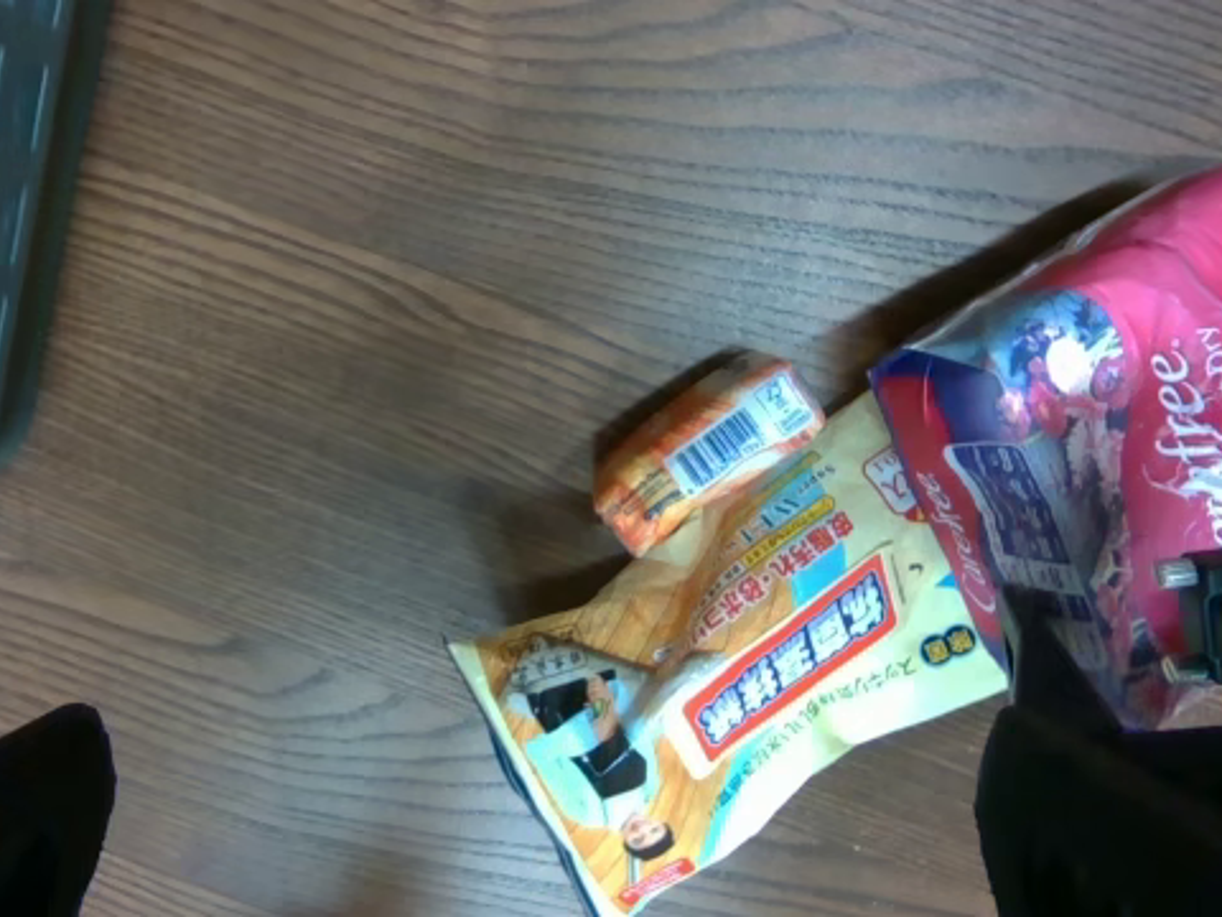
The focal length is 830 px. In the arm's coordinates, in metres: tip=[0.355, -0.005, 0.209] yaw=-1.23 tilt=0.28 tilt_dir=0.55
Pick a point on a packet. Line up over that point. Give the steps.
Packet: at (1095, 406)
Where the gripper would land: (563, 447)
Gap right in the image ≈ 0.142 m
Gap up in the image ≈ 0.028 m
Image right, in the arm's axes = (cos(yaw), sin(yaw)) = (cos(-1.23), sin(-1.23)) = (0.334, -0.942)
Image up, in the arm's axes = (-sin(yaw), cos(yaw)) = (0.942, 0.334)
Move = gap right × image right + gap up × image up = 0.142 × (0.334, -0.942) + 0.028 × (0.942, 0.334) = (0.074, -0.124) m
Target = tip + move = (0.355, -0.005) + (0.074, -0.124) = (0.429, -0.129) m
Length of the move = √(0.074² + (-0.124)²) = 0.144 m
Lined up to begin with (within 0.02 m)? 0.144 ≥ 0.02, so no
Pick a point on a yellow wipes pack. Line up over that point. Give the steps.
Yellow wipes pack: at (777, 640)
Where the gripper would land: (563, 447)
Gap right in the image ≈ 0.072 m
Gap up in the image ≈ -0.054 m
Image right, in the arm's axes = (cos(yaw), sin(yaw)) = (cos(-1.23), sin(-1.23)) = (0.334, -0.942)
Image up, in the arm's axes = (-sin(yaw), cos(yaw)) = (0.942, 0.334)
Move = gap right × image right + gap up × image up = 0.072 × (0.334, -0.942) + (-0.054) × (0.942, 0.334) = (-0.027, -0.086) m
Target = tip + move = (0.355, -0.005) + (-0.027, -0.086) = (0.328, -0.091) m
Length of the move = √((-0.027)² + (-0.086)²) = 0.090 m
Lined up to begin with (within 0.02 m)? 0.090 ≥ 0.02, so no
